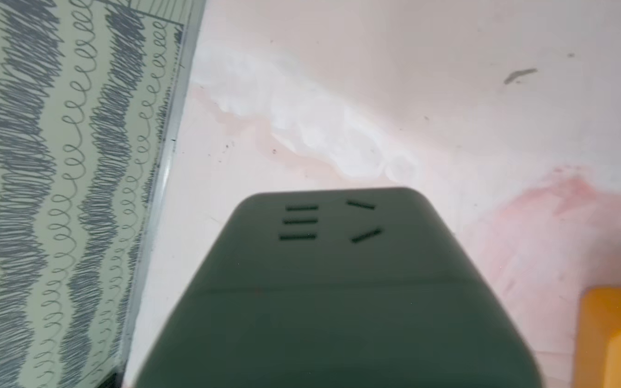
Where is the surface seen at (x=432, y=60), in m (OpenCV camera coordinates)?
(0.060, -0.061, 0.146)

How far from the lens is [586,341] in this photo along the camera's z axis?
13.8 cm

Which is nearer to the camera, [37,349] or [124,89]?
[124,89]

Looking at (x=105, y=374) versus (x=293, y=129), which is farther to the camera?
(x=105, y=374)

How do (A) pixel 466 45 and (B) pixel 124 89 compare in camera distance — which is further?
(B) pixel 124 89

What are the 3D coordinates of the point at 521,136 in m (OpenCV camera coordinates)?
(0.101, -0.026, 0.139)

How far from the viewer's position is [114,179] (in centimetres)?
26.5

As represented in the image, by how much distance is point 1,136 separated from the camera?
18.5 centimetres

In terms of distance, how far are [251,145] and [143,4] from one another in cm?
11.7

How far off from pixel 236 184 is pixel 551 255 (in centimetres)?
18.3

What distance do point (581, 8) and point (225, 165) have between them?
0.199 meters

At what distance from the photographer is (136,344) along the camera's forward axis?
0.294m

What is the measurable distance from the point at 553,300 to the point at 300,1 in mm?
196

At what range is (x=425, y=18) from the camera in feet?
0.468

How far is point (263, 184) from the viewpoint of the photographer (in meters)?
0.202

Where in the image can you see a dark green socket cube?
[333,322]

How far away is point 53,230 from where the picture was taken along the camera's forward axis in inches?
9.46

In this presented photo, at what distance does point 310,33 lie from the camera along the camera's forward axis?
16.6 cm
